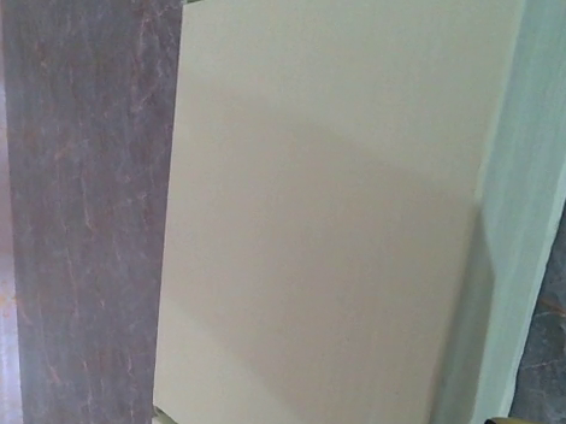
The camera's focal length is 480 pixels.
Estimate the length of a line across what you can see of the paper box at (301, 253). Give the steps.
Actual span ≈ 10.9 cm
Edge pixels: (165, 243), (542, 273)
Apparent span = √((542 - 165)² + (273 - 243)²) = 378 px
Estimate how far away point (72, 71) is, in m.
0.298
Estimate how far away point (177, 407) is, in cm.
16.5
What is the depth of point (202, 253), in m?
0.147
